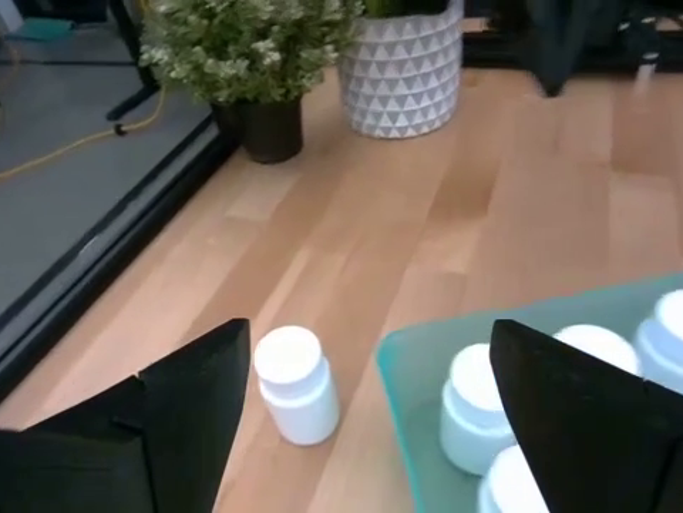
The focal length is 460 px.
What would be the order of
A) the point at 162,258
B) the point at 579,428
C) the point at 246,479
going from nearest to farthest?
the point at 579,428
the point at 246,479
the point at 162,258

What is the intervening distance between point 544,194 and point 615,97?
193mm

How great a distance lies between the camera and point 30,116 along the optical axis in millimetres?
2770

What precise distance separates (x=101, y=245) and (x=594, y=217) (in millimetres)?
422

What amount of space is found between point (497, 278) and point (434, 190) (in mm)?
117

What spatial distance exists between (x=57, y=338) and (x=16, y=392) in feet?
0.15

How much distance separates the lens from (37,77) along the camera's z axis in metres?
3.25

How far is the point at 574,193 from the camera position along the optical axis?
15.99 inches

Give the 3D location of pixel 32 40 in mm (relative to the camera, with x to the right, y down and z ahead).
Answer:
(-2623, -1830, 3744)

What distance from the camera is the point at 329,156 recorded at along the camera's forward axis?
492 millimetres

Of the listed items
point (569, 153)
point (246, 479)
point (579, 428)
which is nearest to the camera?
point (579, 428)

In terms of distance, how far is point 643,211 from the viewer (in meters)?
0.38

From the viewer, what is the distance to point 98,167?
222.0cm

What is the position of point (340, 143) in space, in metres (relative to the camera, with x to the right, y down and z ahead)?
(-0.001, -0.124, 0.509)

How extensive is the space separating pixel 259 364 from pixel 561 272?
0.24m

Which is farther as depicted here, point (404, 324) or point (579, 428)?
point (404, 324)

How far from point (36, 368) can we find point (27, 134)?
2886 millimetres

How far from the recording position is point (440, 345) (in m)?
0.24

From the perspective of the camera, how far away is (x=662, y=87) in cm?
51.3

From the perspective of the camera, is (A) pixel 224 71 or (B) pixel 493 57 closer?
(A) pixel 224 71

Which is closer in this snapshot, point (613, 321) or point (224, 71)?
point (613, 321)

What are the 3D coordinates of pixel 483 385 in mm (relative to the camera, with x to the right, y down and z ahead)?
(63, 58, 209)

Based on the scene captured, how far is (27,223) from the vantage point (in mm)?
1944
